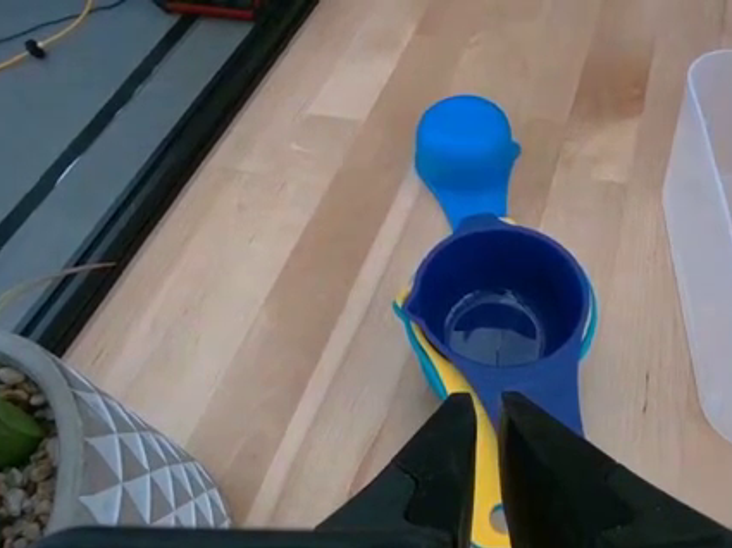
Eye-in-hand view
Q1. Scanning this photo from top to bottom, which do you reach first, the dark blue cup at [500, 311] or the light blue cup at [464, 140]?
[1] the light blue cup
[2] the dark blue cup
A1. [1] the light blue cup

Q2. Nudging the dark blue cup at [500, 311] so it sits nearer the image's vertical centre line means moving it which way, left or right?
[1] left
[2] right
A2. [1] left

